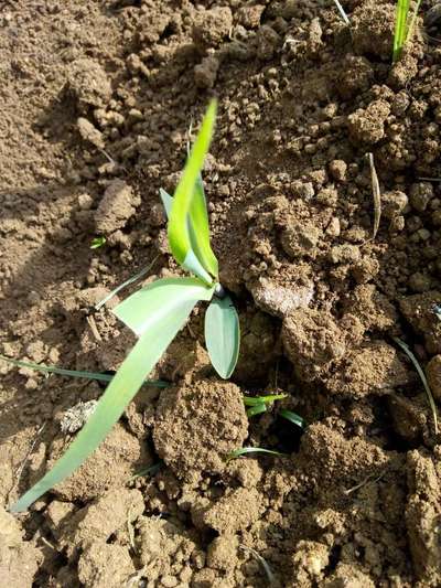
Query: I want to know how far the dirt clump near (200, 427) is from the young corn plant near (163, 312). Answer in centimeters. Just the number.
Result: 5.9
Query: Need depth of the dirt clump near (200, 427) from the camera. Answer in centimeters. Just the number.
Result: 33.6
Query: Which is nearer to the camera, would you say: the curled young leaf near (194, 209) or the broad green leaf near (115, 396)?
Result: broad green leaf
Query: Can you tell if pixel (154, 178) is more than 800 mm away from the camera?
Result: no
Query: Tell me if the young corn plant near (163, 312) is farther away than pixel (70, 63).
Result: no
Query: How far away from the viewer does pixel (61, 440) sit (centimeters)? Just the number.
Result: 35.0
